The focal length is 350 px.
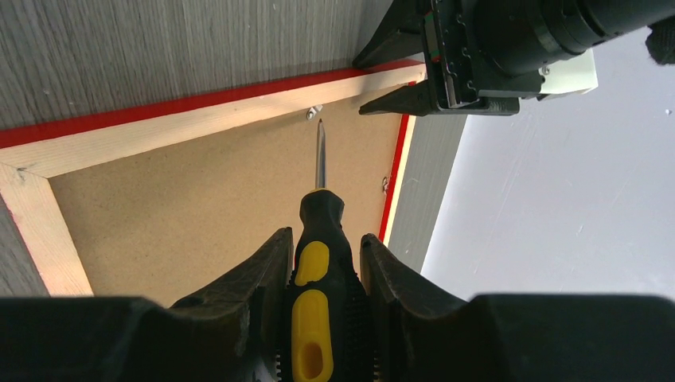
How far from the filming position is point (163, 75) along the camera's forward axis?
17.4 cm

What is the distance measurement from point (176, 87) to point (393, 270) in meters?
0.153

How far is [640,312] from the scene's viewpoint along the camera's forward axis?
1.28 inches

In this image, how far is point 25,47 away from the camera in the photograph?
5.17 inches

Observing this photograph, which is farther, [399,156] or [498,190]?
[498,190]

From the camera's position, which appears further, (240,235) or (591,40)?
(240,235)

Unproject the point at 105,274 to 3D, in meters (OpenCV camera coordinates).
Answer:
(-0.127, 0.044, 0.190)

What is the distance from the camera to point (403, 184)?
18.53 inches

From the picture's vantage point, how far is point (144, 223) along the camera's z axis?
0.193 meters

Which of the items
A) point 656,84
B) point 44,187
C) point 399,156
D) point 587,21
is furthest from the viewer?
point 656,84

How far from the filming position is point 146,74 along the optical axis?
6.59 inches

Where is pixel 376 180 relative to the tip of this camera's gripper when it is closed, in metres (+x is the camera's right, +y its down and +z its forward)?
(0.051, -0.035, 0.237)

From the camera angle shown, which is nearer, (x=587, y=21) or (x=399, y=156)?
(x=587, y=21)

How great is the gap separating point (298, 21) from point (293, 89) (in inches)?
1.74

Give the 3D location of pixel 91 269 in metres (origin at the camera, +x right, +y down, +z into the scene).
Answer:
(-0.129, 0.040, 0.182)

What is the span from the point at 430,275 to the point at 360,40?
61.5 cm

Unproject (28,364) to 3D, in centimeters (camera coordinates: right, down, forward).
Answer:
(-2.7, 1.5, 3.0)

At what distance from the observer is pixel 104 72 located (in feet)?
0.505

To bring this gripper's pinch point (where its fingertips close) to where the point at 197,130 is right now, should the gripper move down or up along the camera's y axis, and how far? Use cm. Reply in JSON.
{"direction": "up", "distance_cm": 5.3}

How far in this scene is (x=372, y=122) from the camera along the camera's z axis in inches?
12.94

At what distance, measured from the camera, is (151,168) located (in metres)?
0.181

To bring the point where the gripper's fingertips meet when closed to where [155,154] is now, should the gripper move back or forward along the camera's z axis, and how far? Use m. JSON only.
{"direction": "forward", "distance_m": 0.031}

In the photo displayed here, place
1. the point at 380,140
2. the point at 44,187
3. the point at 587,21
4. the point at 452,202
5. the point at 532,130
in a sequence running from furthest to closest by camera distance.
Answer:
1. the point at 452,202
2. the point at 532,130
3. the point at 380,140
4. the point at 587,21
5. the point at 44,187

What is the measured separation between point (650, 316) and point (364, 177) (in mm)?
331

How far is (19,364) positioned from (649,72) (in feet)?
1.949

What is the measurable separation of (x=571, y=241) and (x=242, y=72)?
57.9cm

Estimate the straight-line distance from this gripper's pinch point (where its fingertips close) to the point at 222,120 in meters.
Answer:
0.097
